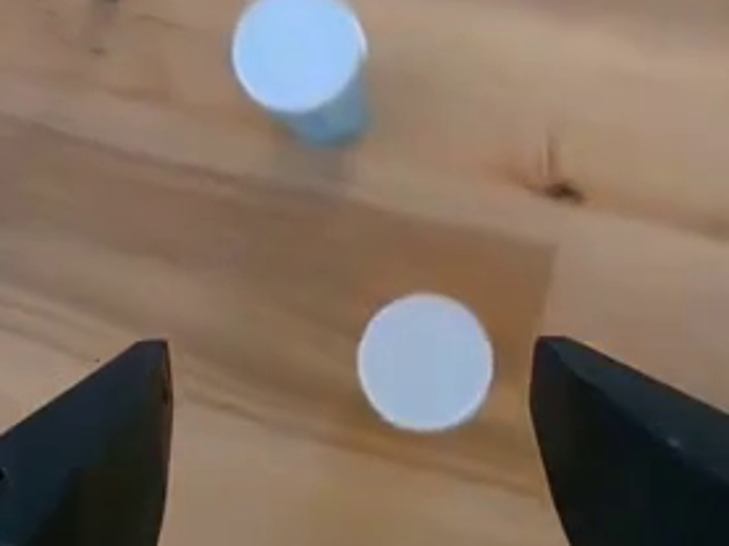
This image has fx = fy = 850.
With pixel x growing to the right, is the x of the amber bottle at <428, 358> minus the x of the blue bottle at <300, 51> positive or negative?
positive
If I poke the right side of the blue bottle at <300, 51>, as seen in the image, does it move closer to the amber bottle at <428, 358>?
no
